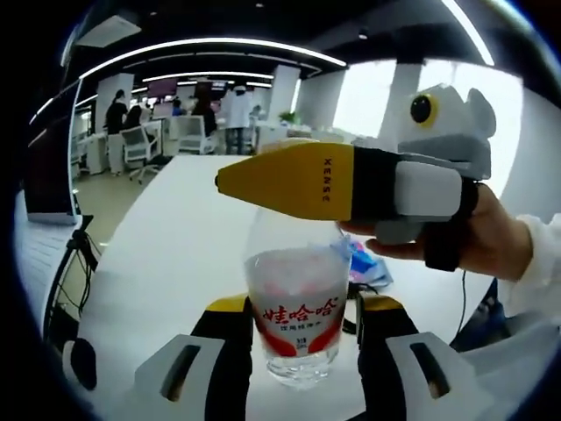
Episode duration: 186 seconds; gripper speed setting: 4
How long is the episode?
The episode lasts 186 seconds.

Find the real distance, not the image one, between the white worktop at <166, 263> and pixel <379, 70>.
406 cm

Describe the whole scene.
A fisheye view shows a bright office with a long white table, white chairs and several people in the background. In front, a gripper holds a clear bottle with a red and white label. On the right, a hand holds a yellow, black and white device.

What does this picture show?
A black and yellow gripper holds a clear bottle with a red and white label over a white table in an office, while a hand holds another yellow-tipped device nearby.

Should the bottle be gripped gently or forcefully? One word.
Gently

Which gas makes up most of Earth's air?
Nitrogen

